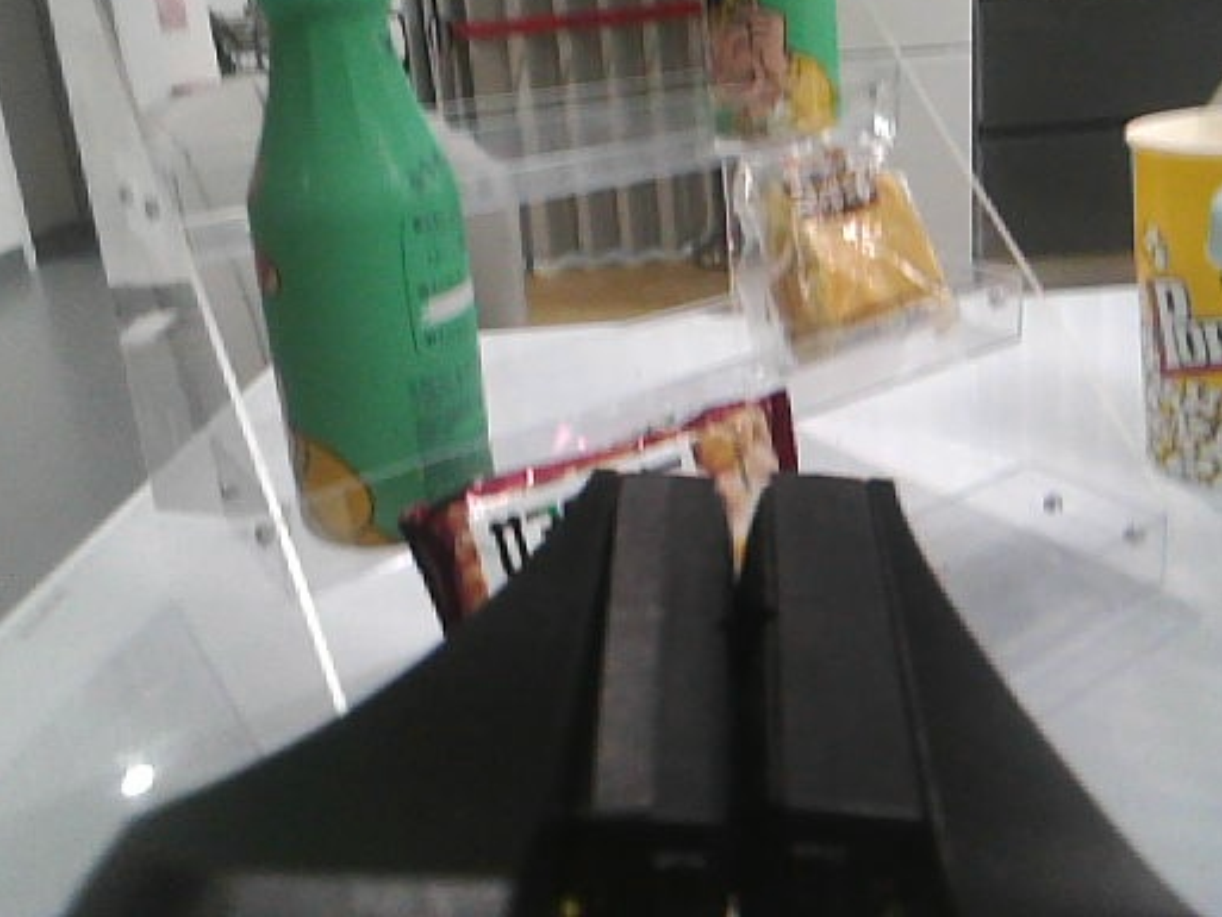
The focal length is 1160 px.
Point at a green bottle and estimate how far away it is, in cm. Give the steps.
Location: (356, 225)
Edge pixels: (250, 224), (458, 194)
Size in pixels = sqrt((458 - 250)^2 + (224 - 194)^2) = 210 px
Physical size: about 6.2 cm
Depth = focal length * physical size / size in pixels = 1160 * 6.2 / 210 = 34.2 cm
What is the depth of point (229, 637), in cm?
52.6
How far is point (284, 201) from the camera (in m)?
0.353
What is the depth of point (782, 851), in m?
0.070
